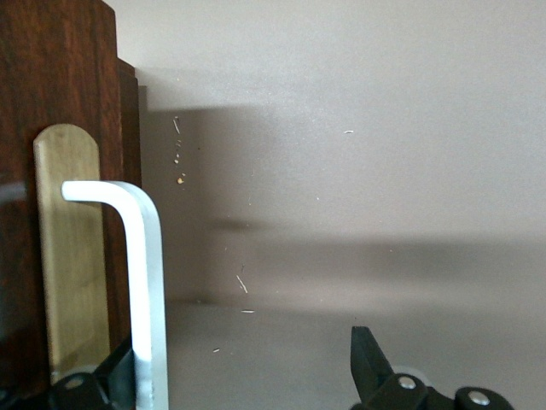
Quick one: depth of the spot at (x=109, y=73)?
(A) 6 inches
(B) 12 inches
(C) 23 inches

A

Not the pixel distance, the real one: how far is the spot at (x=216, y=278) from the spot at (x=317, y=173)?
(A) 2 inches
(B) 10 inches
(C) 5 inches

C

How much distance separates the camera from the spot at (x=210, y=38)?
(A) 10 inches
(B) 20 inches
(C) 5 inches

A

How far away from the viewer does the spot at (x=317, y=173) sit?
(A) 10 inches
(B) 31 inches
(C) 54 inches
(D) 18 inches

A

What's the spatial distance between the spot at (x=236, y=143) and the spot at (x=265, y=94)? Round it.

2 inches

Please compute the straight-line distance between the spot at (x=176, y=186) and the spot at (x=109, y=73).
(A) 7 inches
(B) 5 inches

B

Guess how far the spot at (x=236, y=143) is from the lens.
(A) 17 inches
(B) 10 inches
(C) 27 inches

B

